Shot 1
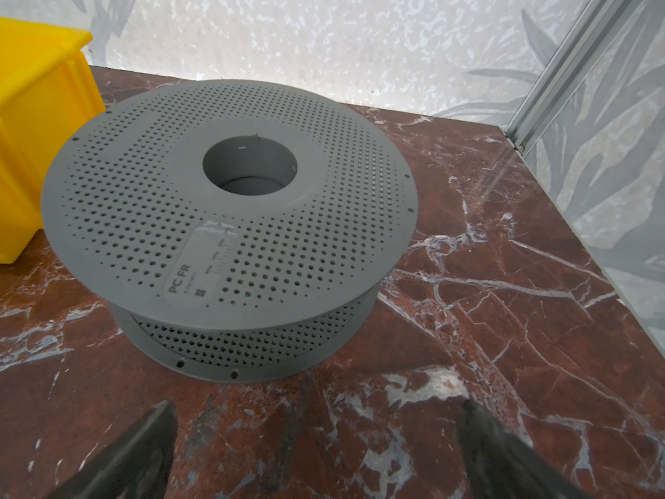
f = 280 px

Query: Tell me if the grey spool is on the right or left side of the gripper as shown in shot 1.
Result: left
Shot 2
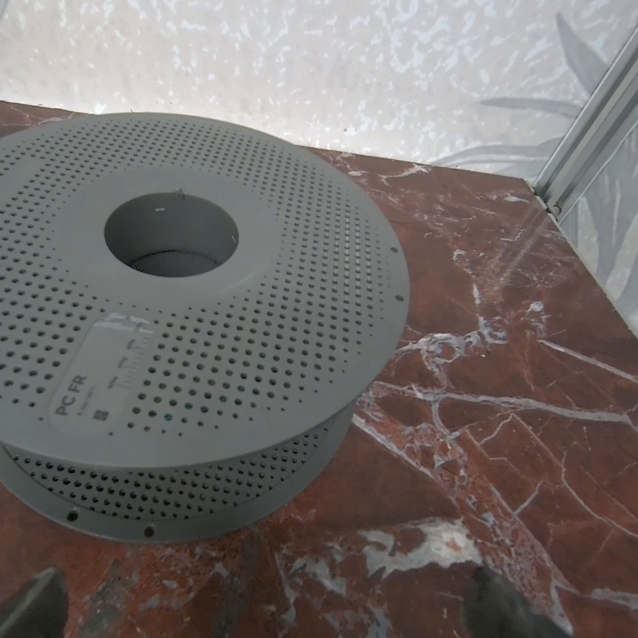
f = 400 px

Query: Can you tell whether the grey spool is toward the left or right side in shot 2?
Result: left
